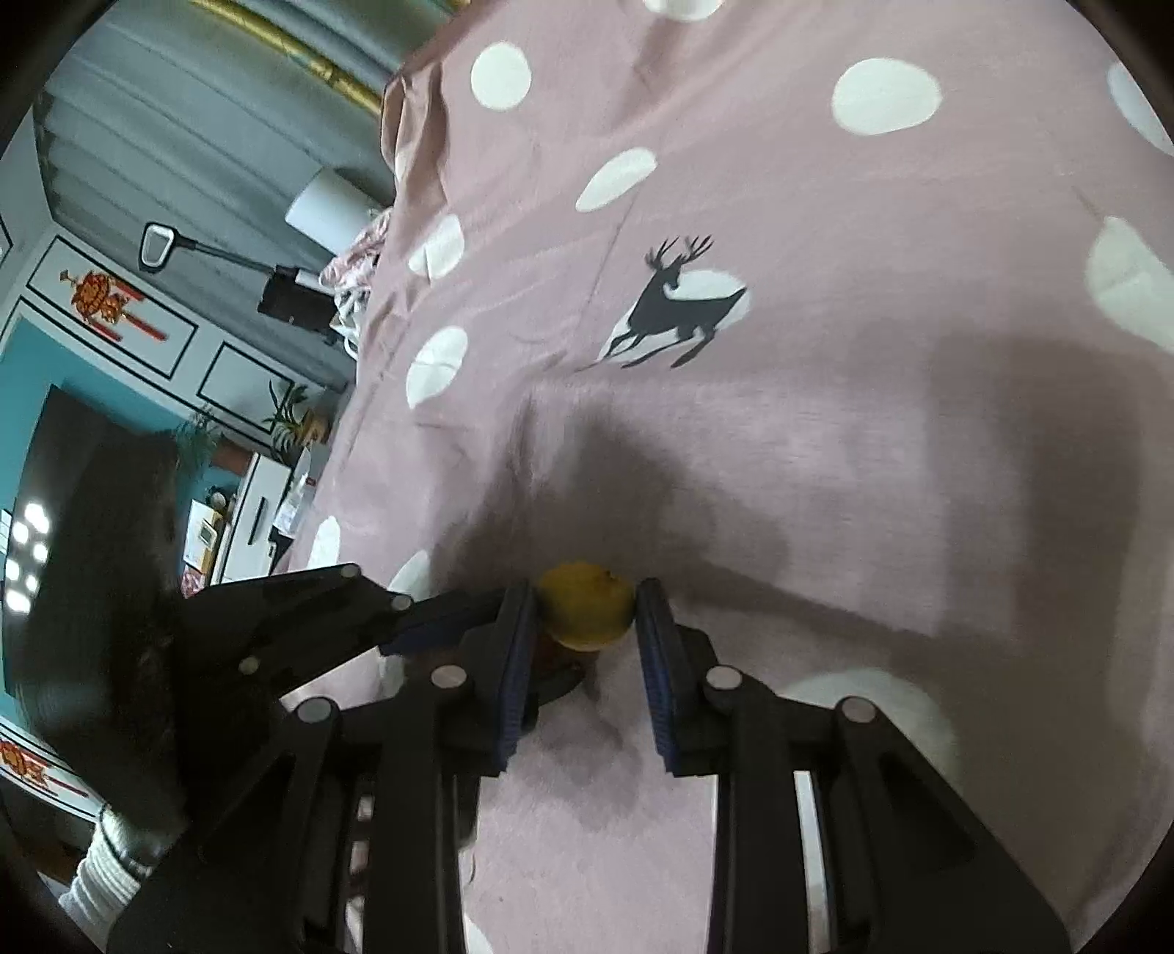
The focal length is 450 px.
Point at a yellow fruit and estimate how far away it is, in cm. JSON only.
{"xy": [588, 608], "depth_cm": 11.5}
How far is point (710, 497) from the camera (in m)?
0.13
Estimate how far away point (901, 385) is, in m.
0.09
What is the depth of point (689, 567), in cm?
13.2
